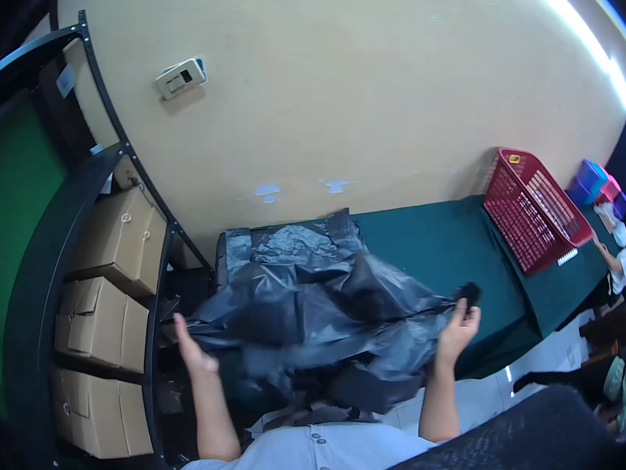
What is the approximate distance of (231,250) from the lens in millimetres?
850

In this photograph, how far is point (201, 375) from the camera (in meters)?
0.327

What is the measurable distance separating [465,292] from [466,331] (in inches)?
2.82

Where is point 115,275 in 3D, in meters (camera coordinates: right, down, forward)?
(-0.514, 0.102, 0.461)

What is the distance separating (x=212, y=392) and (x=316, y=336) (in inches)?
8.65

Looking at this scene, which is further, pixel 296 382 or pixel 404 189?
pixel 404 189

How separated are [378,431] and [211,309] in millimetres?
358

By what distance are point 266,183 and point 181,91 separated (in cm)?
44.2

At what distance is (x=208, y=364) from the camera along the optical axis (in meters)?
0.344

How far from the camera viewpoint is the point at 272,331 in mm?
344

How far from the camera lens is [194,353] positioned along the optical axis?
0.336 metres

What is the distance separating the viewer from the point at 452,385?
0.317 meters

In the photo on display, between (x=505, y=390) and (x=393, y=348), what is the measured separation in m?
2.524

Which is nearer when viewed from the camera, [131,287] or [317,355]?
[317,355]

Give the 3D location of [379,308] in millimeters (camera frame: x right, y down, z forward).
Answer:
(104, 115, 355)

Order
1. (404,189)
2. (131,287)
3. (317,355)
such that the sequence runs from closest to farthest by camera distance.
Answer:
(317,355) < (131,287) < (404,189)

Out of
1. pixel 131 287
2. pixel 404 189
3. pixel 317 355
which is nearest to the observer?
pixel 317 355

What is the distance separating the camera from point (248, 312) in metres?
0.348

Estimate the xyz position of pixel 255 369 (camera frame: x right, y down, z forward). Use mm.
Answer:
(-86, 201, 311)

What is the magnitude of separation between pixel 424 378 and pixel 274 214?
0.764 metres

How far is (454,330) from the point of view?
345 mm

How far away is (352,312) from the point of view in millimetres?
348
